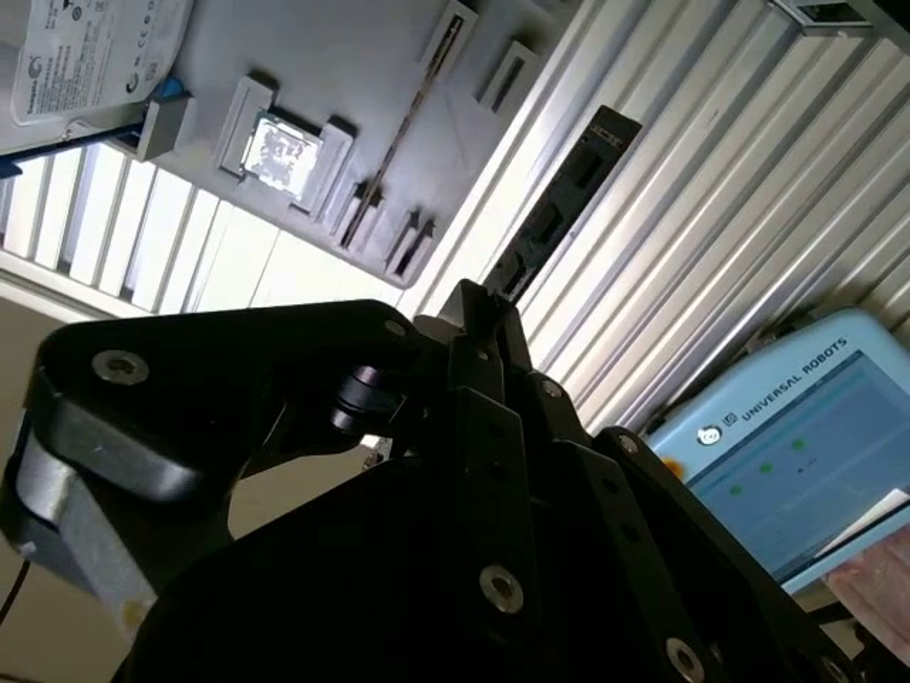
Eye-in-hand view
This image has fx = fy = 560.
[INFO] the ram len: 0.052 m
